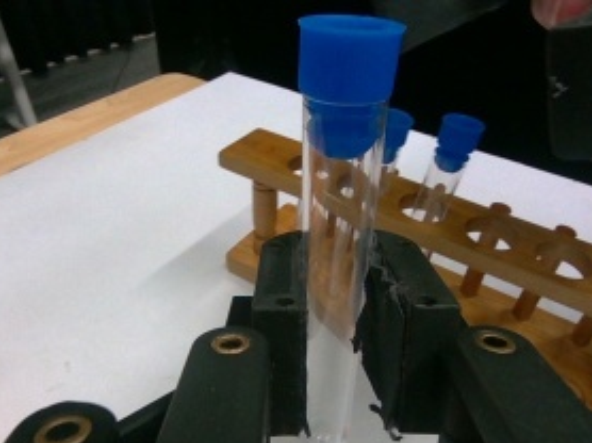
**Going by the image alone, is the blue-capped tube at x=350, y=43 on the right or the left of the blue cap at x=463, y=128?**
left

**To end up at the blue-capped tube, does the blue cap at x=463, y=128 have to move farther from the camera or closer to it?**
closer

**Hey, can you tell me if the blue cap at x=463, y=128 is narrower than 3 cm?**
yep

